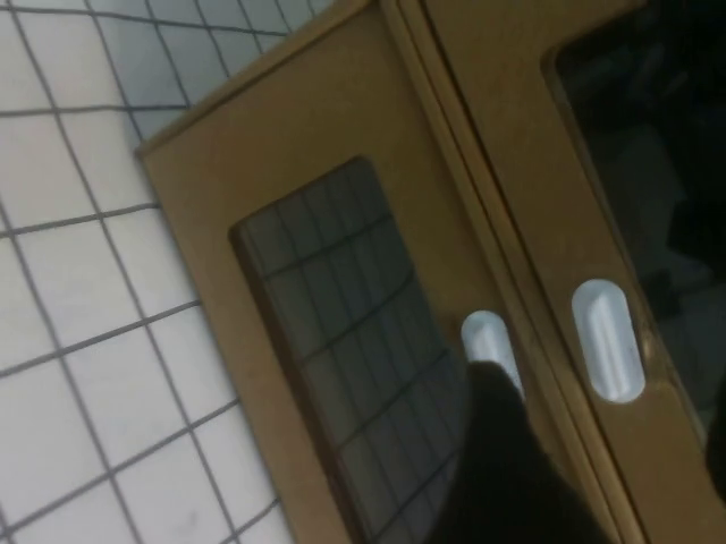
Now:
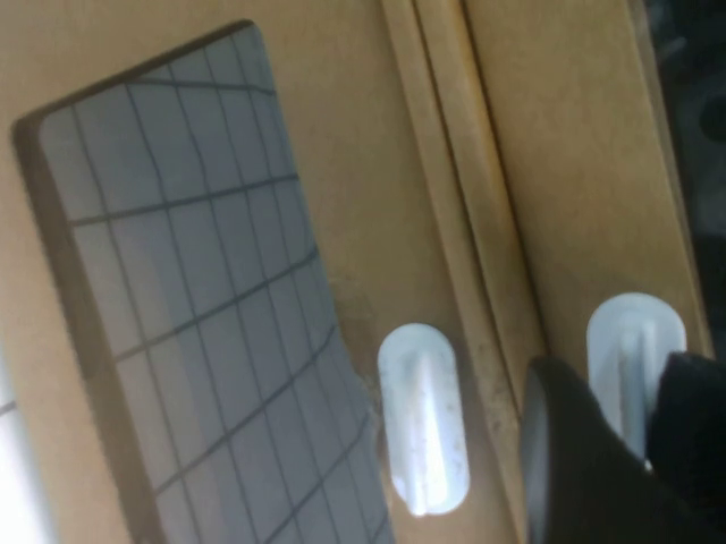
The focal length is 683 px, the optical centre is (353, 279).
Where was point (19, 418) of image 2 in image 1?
[245, 408]
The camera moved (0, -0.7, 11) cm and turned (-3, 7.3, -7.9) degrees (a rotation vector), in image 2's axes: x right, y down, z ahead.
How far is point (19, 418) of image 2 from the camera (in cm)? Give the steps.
In image 1: (245, 408)
Lens distortion: small
Without the rotation = (245, 408) rotated by (3, -7.3, 7.9) degrees = (140, 352)
Parallax in x = 140 - 19 = 121 px
Pixels from centre = 140 - 353 = -213 px
Depth = (focal length * move right - pixels from centre * move ahead) / parallax = (683 * 0 - (-213) * 11) / 121 = (0 - (-2343)) / 121 = 2343 / 121 = 19.4 cm
